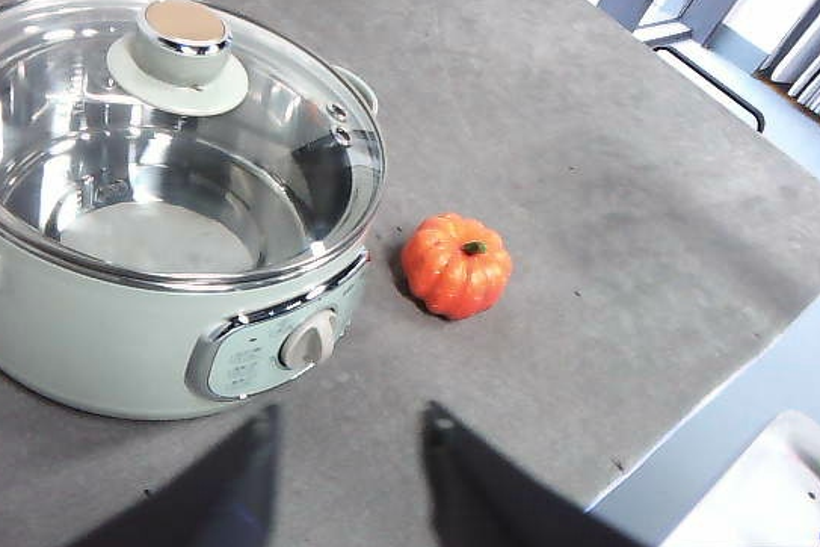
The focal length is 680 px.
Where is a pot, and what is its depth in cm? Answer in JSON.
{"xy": [148, 176], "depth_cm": 47.8}
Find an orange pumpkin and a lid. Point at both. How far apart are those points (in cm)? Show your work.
Orange pumpkin: at (456, 263), depth ≈ 50.6 cm
Lid: at (145, 138), depth ≈ 45.4 cm
Offset in the image plane ≈ 22.8 cm
Depth offset = 50.6 - 45.4 = 5.2 cm
Total distance = √(offset in the image plane² + depth offset²) = √(22.8² + 5.2²) = 23.4 cm
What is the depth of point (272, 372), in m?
0.377
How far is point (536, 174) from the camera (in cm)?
69.5
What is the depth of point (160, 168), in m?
0.474
